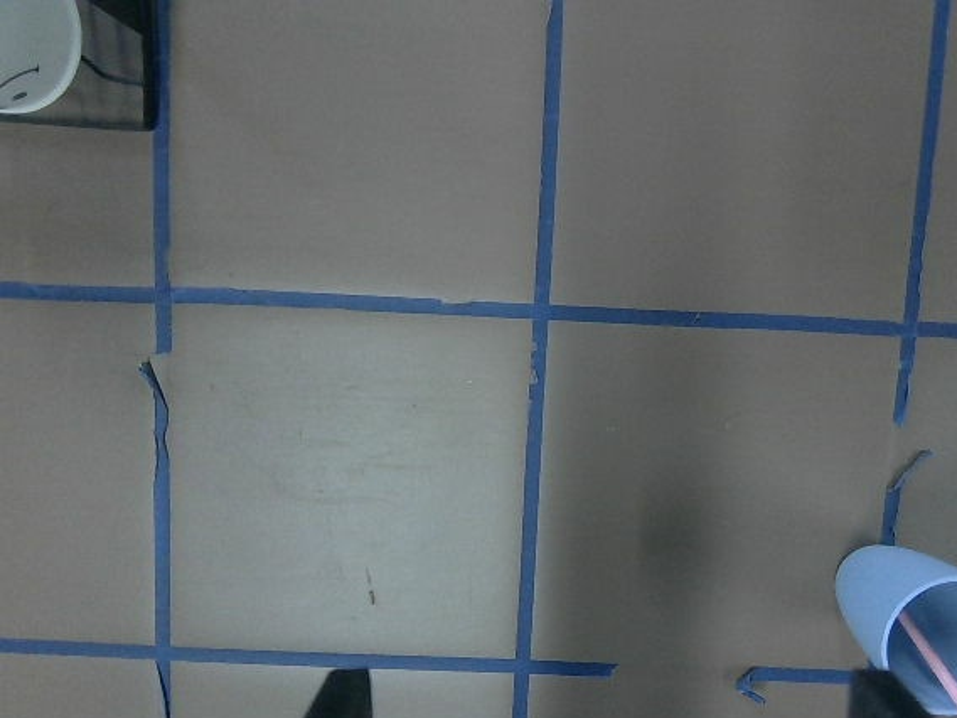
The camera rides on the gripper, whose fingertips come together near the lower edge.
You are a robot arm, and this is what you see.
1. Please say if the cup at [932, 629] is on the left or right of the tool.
Should be right.
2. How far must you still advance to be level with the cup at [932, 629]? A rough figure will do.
33cm along the approach axis.
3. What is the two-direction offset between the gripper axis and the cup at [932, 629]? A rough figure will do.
It's 24cm right and 12cm down in the gripper's frame.
